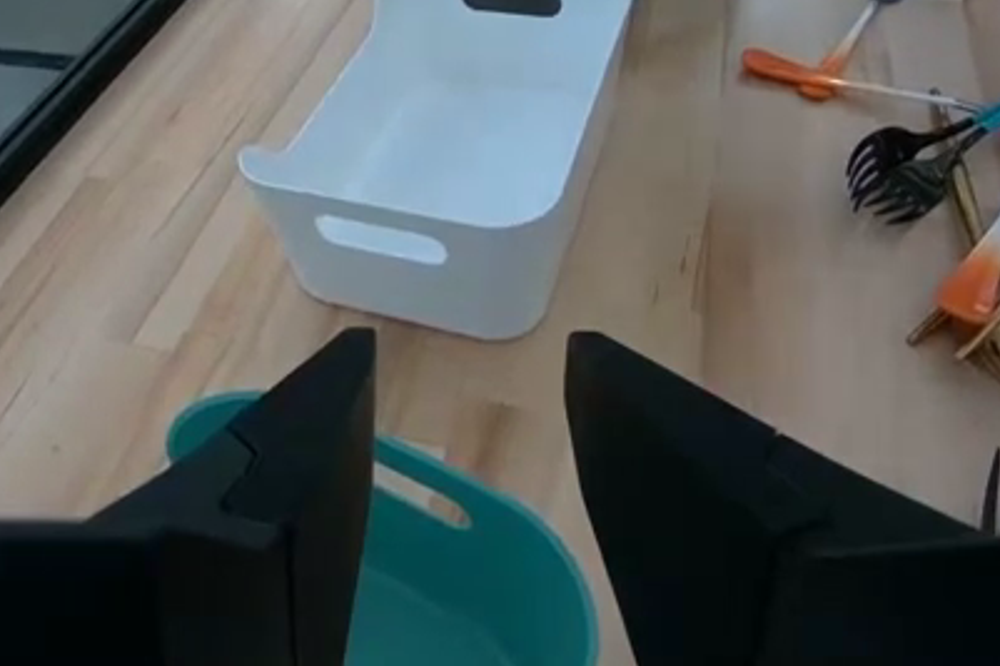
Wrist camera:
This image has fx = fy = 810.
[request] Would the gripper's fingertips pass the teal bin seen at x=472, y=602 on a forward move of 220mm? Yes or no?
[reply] yes
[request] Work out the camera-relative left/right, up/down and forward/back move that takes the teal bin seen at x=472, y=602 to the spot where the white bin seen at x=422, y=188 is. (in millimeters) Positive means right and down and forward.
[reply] (-14, -146, +168)
